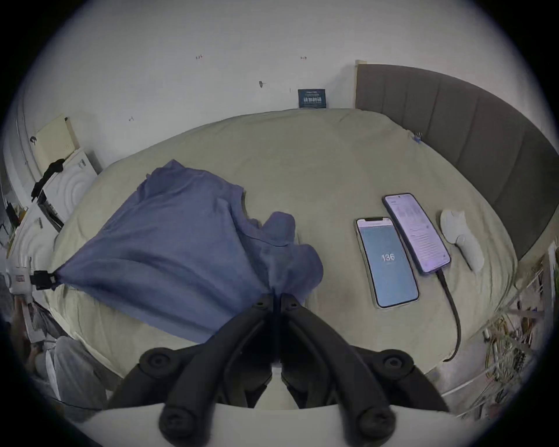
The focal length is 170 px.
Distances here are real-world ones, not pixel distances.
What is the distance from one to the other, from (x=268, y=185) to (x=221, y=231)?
0.453 feet

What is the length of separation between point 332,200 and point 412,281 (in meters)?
0.186

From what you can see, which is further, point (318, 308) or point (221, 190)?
point (221, 190)

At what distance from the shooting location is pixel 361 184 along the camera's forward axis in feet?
0.992

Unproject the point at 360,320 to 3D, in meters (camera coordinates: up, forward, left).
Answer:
(-0.113, 0.158, -0.096)

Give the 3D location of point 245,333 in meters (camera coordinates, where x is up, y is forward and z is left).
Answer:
(-0.052, 0.066, 0.016)

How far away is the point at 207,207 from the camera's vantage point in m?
0.280

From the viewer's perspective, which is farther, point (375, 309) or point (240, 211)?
point (240, 211)

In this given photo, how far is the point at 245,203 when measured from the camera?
29.7 centimetres

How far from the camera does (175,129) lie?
877mm

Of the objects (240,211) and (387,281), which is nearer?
(387,281)

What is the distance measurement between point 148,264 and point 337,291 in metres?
0.294

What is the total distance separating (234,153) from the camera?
0.441 m

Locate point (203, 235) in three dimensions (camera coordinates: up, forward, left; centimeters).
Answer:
(-1.9, 24.3, 11.9)

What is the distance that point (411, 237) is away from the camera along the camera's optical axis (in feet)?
0.688

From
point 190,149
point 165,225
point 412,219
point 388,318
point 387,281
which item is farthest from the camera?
point 190,149

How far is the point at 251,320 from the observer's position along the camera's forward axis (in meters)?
0.076

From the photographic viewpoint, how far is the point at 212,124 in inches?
31.62

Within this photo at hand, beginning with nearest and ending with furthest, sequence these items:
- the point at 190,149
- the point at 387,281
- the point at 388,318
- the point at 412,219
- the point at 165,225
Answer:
the point at 388,318, the point at 387,281, the point at 412,219, the point at 165,225, the point at 190,149

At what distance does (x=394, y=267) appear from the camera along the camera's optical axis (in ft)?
0.616

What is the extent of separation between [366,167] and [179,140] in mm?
874

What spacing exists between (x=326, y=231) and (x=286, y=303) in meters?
0.170

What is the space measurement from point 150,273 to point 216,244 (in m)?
0.119
